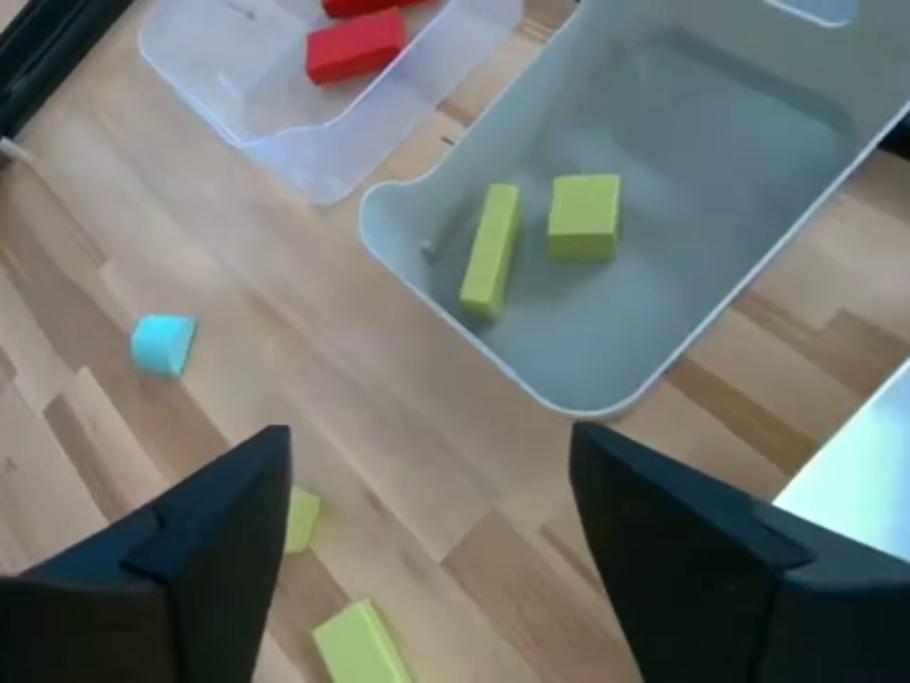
Prompt: To set a block down between the small teal block near column 163, row 332 and the yellow-green block near column 584, row 211 in the image, which side of the small teal block near column 163, row 332 should it go on, right or left? Format: JSON
Response: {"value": "right"}

Prompt: If a scanner swept across the photo starting from its left edge, which would it reach first, the yellow-green block near column 584, row 211 or the small teal block near column 163, row 332? Format: JSON
Response: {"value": "the small teal block"}

